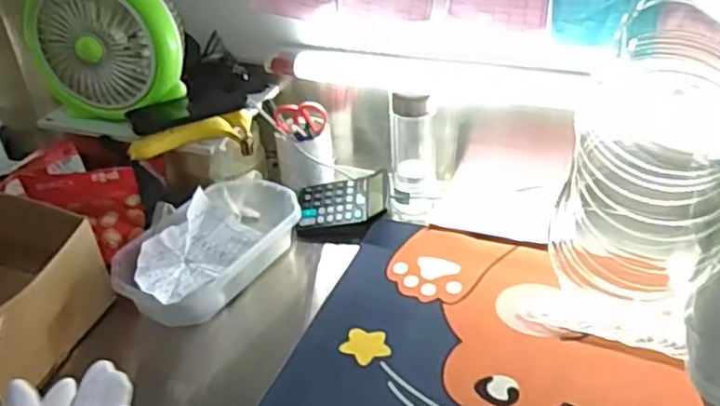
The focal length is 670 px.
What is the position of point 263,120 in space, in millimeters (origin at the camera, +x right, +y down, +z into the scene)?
(-157, -134, 1083)

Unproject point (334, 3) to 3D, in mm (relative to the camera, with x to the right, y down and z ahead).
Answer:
(-38, -295, 983)

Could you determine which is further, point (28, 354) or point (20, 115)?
point (20, 115)

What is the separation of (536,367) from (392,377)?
0.16m

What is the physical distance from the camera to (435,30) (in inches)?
37.01

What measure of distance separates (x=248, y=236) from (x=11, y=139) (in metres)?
0.60

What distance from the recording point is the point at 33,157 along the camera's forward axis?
1.04 metres

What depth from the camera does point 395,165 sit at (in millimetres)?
1003

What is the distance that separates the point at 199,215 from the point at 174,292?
5.00 inches

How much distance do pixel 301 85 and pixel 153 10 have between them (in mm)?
304

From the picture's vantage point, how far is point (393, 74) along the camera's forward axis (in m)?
0.99

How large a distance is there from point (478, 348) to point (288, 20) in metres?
0.57

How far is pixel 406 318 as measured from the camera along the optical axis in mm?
822

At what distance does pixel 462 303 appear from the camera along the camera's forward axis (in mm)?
835

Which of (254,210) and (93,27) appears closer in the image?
(93,27)

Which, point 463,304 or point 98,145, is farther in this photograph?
point 98,145

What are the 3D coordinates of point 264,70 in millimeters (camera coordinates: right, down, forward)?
(-150, -209, 1049)

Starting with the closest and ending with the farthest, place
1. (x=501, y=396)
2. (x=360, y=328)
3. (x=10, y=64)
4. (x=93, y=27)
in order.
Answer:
(x=501, y=396) → (x=360, y=328) → (x=93, y=27) → (x=10, y=64)

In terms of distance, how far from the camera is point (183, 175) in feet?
3.62

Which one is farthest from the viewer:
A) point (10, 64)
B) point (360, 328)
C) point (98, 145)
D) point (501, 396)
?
point (10, 64)

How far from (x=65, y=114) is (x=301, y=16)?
403 millimetres

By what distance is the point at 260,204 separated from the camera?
1.02m

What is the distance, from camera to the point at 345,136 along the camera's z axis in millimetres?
1151
